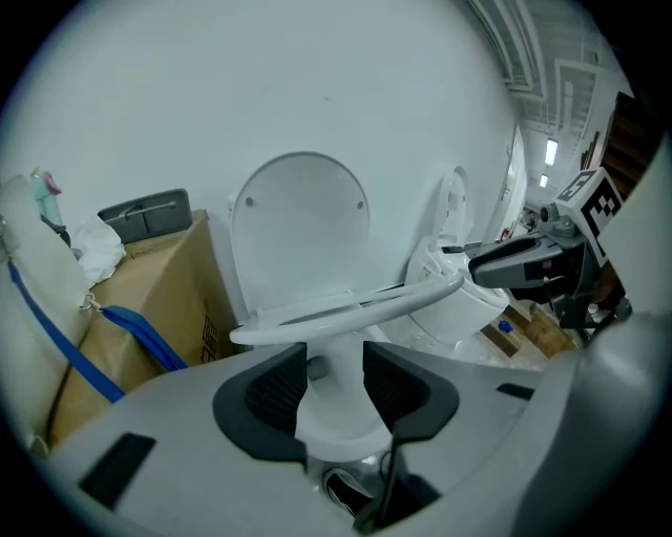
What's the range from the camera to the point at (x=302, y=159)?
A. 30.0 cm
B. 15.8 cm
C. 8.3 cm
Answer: A
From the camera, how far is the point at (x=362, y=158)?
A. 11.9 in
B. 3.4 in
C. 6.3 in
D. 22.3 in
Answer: D
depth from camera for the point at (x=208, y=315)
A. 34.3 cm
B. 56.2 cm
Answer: A
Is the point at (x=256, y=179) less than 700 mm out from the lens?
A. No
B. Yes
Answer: B
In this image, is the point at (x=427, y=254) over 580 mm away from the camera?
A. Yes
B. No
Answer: A
